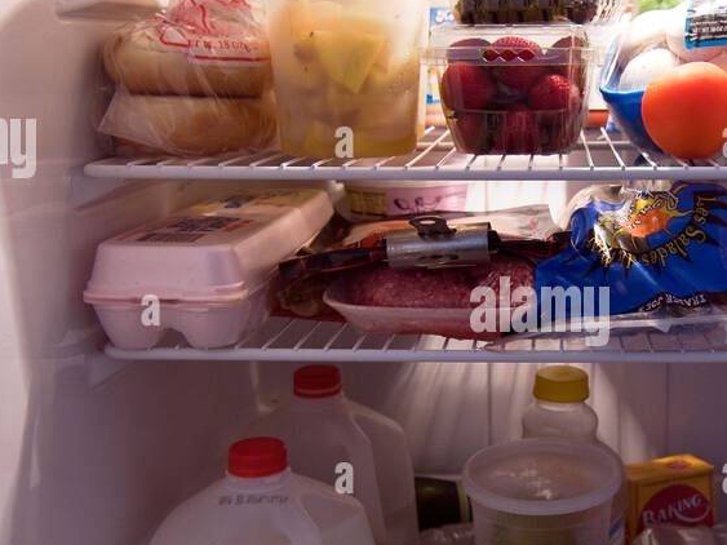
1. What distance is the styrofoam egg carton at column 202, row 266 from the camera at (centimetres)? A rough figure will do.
86 centimetres
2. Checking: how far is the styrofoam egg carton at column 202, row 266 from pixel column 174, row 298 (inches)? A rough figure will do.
1 inch
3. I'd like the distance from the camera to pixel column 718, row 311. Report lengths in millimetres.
897 millimetres
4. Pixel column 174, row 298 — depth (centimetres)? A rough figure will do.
86 centimetres
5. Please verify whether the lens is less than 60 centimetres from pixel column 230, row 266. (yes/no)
no
